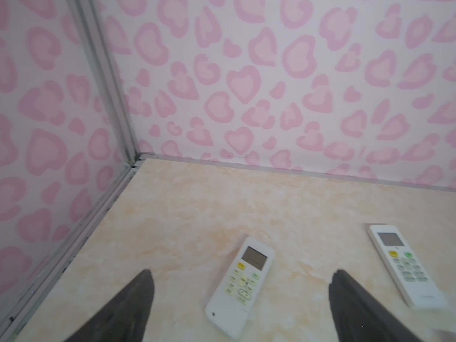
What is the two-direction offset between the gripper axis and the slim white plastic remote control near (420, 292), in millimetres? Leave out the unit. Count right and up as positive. (270, -204)
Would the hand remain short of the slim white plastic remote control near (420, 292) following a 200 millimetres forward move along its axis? No.
